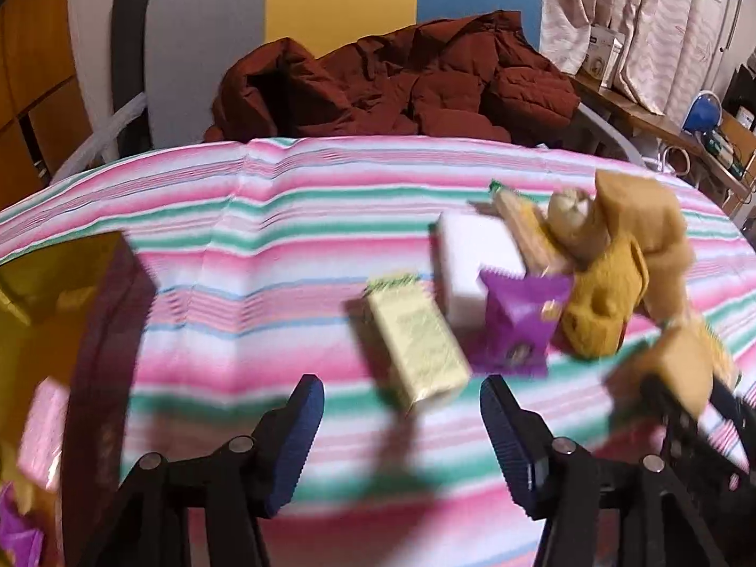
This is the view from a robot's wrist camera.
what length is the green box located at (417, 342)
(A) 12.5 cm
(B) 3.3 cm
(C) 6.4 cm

(C) 6.4 cm

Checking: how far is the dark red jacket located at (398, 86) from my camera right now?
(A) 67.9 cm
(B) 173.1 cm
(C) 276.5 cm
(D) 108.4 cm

(A) 67.9 cm

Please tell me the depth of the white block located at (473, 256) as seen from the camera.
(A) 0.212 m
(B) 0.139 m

(A) 0.212 m

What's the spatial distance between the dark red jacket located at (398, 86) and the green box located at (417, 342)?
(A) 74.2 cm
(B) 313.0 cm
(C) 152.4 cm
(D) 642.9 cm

(A) 74.2 cm

